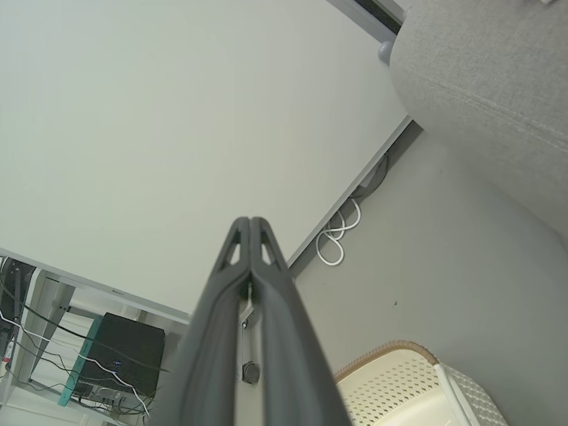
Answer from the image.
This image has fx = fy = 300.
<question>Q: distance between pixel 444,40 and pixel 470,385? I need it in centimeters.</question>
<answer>Approx. 39.5 centimeters</answer>
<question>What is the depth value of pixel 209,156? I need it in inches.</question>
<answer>Approx. 27.7 inches</answer>
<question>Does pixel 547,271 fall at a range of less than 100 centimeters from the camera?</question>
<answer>Yep</answer>
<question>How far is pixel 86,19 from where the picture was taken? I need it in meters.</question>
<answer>Approx. 0.514 meters</answer>
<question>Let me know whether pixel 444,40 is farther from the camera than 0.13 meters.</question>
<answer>Yep</answer>
